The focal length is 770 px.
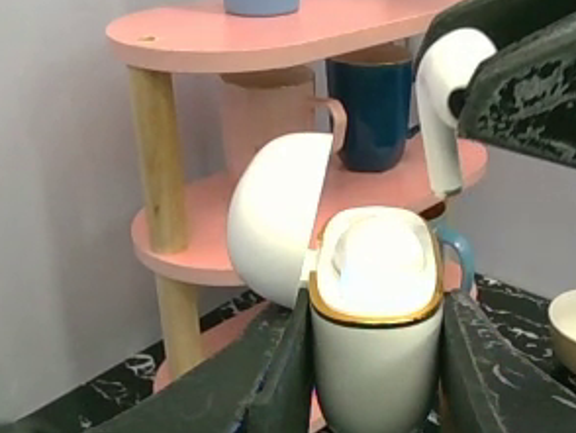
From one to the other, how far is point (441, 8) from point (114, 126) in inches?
12.48

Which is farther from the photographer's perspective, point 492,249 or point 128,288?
point 492,249

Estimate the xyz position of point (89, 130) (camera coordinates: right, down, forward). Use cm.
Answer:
(-17.6, -7.8, 71.1)

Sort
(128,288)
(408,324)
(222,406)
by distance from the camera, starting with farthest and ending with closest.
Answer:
(128,288)
(408,324)
(222,406)

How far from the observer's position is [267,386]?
3.73 inches

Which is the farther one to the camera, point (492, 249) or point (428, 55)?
point (492, 249)

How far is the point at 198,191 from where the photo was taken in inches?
28.22

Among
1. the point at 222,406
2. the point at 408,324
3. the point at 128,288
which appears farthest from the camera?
the point at 128,288

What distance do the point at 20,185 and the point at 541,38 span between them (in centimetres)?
61.7

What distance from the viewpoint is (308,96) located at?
646 millimetres

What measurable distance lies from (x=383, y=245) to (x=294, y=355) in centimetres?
2.5

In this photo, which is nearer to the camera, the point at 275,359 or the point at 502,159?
the point at 275,359

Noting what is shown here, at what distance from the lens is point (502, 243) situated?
975mm

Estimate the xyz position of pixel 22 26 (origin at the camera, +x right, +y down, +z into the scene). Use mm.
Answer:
(-211, -152, 638)

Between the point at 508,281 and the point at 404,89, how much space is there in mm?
387

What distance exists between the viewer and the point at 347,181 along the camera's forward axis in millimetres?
733

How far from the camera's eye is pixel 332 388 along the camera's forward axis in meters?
0.125

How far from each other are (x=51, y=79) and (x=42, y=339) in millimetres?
242

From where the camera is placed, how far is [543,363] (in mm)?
775

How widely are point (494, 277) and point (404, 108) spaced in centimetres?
36.8

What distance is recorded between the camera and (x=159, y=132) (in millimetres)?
570

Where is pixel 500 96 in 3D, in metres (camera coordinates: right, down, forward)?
(0.034, -0.019, 0.120)

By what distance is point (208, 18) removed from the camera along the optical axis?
0.613 metres
